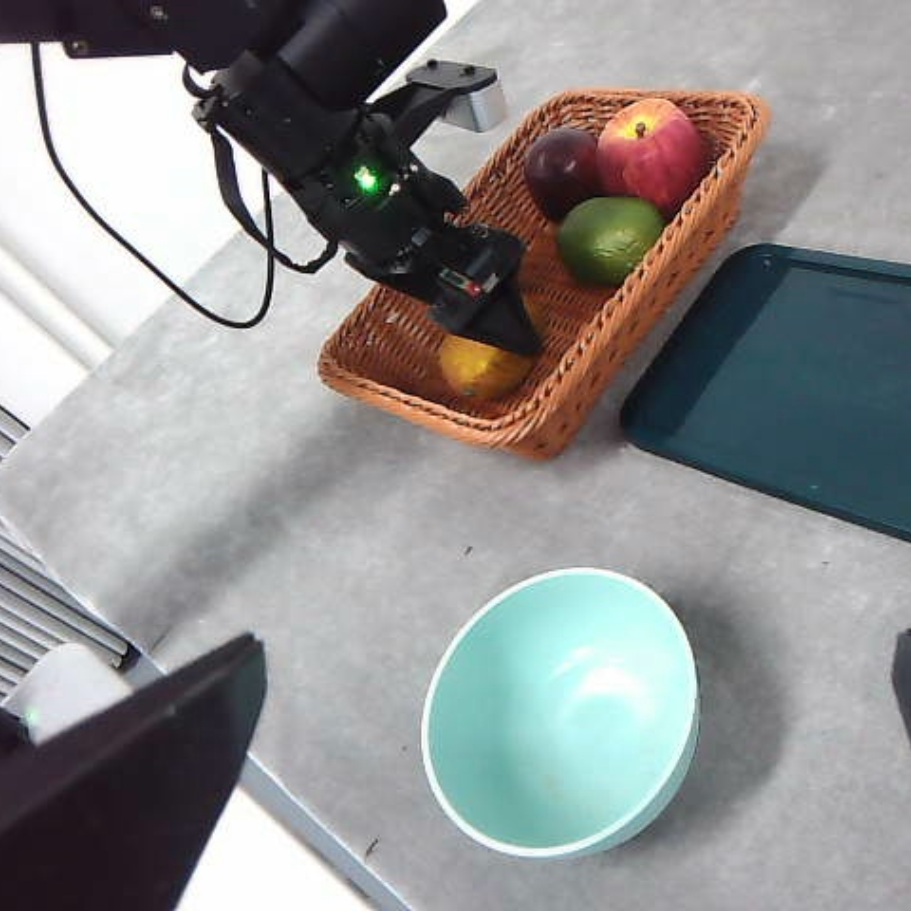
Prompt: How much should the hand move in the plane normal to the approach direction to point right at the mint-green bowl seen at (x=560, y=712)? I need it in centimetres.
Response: 0.9 cm to the left, 19.1 cm down

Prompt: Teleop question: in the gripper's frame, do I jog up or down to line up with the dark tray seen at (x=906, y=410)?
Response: Down

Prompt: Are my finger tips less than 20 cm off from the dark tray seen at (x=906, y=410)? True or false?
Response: False

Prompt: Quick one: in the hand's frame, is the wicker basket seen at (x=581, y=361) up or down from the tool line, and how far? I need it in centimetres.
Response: 4.7 cm down

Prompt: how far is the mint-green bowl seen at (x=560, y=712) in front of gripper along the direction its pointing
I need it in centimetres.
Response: 23.1 cm

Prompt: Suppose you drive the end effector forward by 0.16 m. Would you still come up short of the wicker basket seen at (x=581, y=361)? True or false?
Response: True

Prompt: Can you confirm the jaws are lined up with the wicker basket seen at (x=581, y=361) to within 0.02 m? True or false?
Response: False

